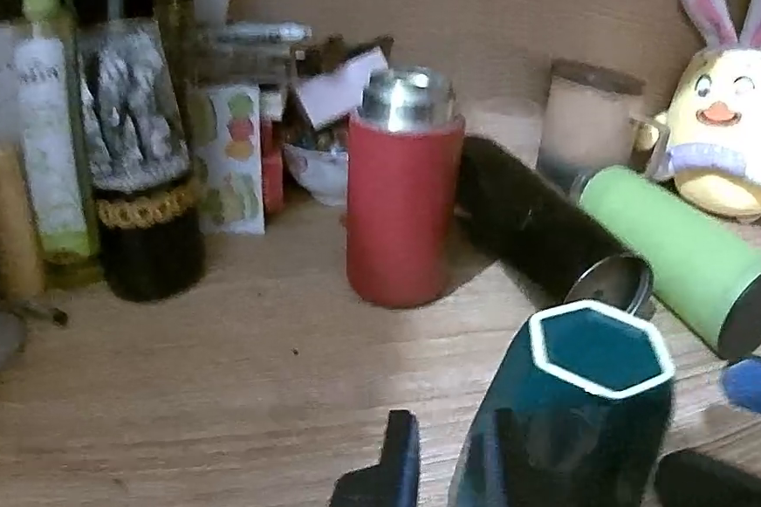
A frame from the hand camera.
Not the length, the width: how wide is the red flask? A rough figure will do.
Just about 6 cm.
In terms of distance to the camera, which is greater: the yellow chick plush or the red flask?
The yellow chick plush, it's more distant.
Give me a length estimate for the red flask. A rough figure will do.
13 cm or so.
